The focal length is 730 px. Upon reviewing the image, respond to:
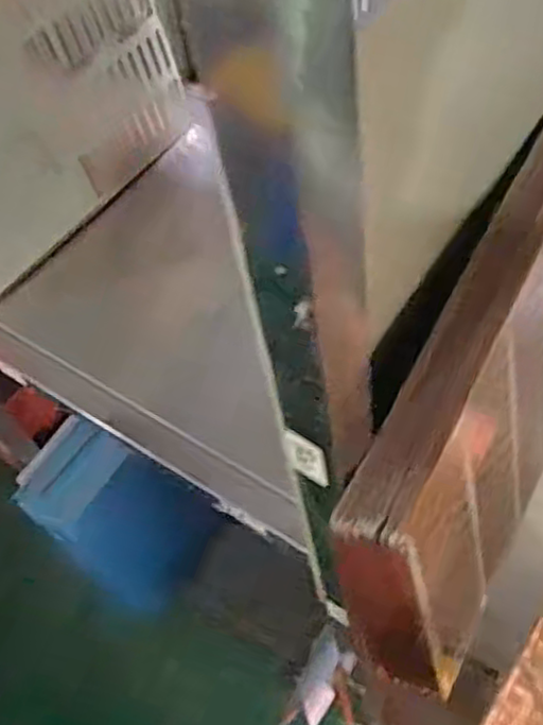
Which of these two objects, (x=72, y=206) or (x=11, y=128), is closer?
(x=11, y=128)

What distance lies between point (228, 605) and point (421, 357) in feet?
3.378

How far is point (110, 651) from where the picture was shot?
53.58 inches

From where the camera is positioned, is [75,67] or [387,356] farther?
[75,67]

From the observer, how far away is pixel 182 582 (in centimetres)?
135.3

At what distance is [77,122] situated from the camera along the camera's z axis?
977mm

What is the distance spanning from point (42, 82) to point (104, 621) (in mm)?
924

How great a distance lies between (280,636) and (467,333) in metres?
1.050

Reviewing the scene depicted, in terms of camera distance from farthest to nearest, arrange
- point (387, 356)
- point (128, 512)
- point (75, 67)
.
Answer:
point (128, 512)
point (75, 67)
point (387, 356)

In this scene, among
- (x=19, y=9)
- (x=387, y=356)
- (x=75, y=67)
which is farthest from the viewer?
(x=75, y=67)

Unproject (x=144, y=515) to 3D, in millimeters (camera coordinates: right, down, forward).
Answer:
(-218, 268, 1298)

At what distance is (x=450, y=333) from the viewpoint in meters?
0.461

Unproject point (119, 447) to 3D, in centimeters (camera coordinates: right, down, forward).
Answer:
(-24.9, 14.1, 123.4)

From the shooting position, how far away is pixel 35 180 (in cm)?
96.0

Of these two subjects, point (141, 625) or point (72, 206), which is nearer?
point (72, 206)

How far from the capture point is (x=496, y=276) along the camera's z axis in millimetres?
487

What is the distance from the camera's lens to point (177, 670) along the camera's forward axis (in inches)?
53.46

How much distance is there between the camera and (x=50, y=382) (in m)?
1.111

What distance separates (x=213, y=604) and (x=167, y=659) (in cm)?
12.9

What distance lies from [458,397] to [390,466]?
0.063m

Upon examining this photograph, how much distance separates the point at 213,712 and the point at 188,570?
0.268m

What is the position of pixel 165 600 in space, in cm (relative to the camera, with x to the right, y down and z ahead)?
(-18.9, 43.4, 135.0)

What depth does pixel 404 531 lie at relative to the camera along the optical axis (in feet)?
1.342
